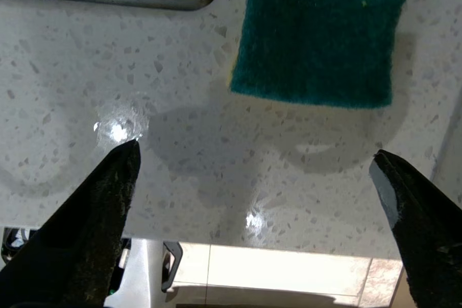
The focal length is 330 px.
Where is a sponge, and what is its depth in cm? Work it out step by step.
Pixel: (317, 46)
Edge pixels: (241, 33), (392, 48)
Apparent span = sqrt((392 - 241)**2 + (48 - 33)**2) = 152 px
True span ~ 5.7 cm
Depth = focal length * true span / apparent span = 330 * 5.7 / 152 = 12.4 cm
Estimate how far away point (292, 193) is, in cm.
15.2
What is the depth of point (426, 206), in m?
0.091
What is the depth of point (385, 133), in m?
0.140
